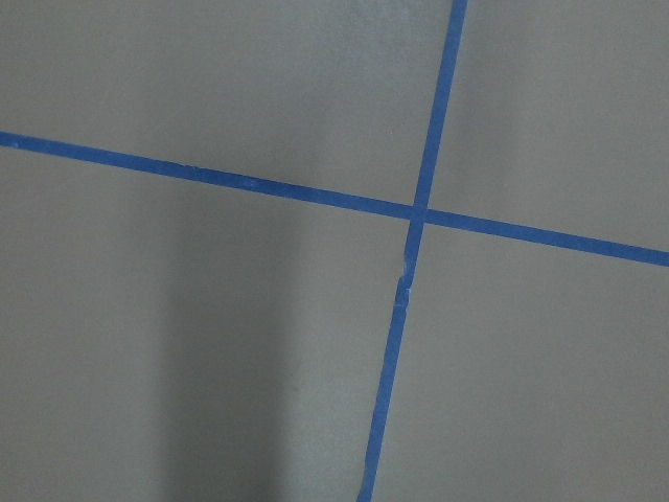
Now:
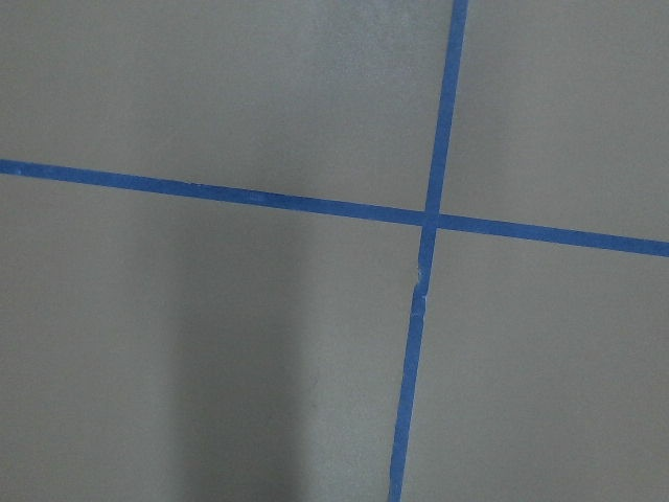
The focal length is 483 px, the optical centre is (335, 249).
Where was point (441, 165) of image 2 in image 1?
[432, 161]
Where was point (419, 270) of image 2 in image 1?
[405, 262]
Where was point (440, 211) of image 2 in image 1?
[428, 206]
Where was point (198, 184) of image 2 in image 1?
[192, 167]
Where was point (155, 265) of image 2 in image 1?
[146, 243]
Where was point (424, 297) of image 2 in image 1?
[408, 289]
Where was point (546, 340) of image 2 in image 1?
[524, 337]
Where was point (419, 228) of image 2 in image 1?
[407, 222]
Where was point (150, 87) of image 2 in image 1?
[150, 68]
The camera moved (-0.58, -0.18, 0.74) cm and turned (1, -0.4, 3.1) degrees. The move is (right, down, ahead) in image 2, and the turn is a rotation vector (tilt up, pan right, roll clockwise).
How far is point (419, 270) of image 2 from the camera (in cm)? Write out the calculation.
Same point in image 1: (405, 262)
Lens distortion: small
Without the rotation = (405, 262) rotated by (-1, 0.4, -3.1) degrees = (409, 267)
Disparity in x = 409 - 419 = -10 px
Pixels from centre = 409 - 335 = 74 px
Depth = (focal length * move right - pixels from centre * move ahead) / disparity = (483 * (-0.58) - 74 * 0.74) / (-10) = (-280.14 - 54.76) / (-10) = -334.9 / (-10) = 33.5 cm
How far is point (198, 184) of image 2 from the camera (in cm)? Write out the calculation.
Same point in image 1: (192, 167)
Lens distortion: small
Without the rotation = (192, 167) rotated by (-1, 0.4, -3.1) degrees = (192, 184)
Disparity in x = 192 - 198 = -6 px, too small to triangulate
Depth by eye: about 33.8 cm
